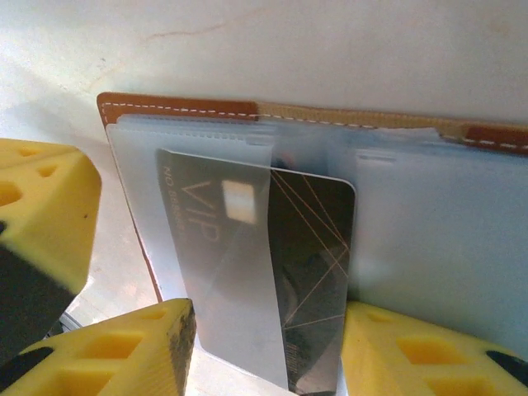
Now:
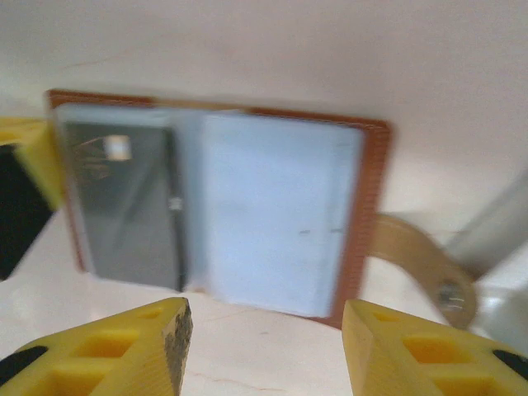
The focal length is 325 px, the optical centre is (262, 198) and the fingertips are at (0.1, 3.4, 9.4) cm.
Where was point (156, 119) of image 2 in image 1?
[256, 148]
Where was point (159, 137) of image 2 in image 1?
[265, 176]
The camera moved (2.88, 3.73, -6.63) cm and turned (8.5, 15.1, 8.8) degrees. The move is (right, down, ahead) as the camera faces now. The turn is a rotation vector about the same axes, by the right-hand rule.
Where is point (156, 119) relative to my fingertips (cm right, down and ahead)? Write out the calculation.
Same point in image 1: (256, 148)
Lens distortion: small
With the camera's turn undone = (256, 148) rotated by (-8.5, -15.1, -8.8) degrees = (164, 204)
Parallax in y = 204 - 119 = 85 px
Pixels from centre = 204 - 198 = 6 px
Depth = (focal length · move down - pixels from centre · move ahead) / parallax = (325 · 3.73 - 6 · (-6.63)) / 85 = (1212.25 - (-39.78)) / 85 = 1252.03 / 85 = 14.7 cm
Right of the camera = (x - centre x) · depth / focal length = (156 - 262) · 14.7 / 325 = -4.8 cm
Down from the camera = (y - centre y) · depth / focal length = (119 - 198) · 14.7 / 325 = -3.6 cm
Offset = (right, down, depth) - fingertips = (-4.8, -3.6, 14.7) - (0.1, 3.4, 9.4) = (-4.9, -7.0, 5.3) cm
Would the fingertips close on that exact spot? no
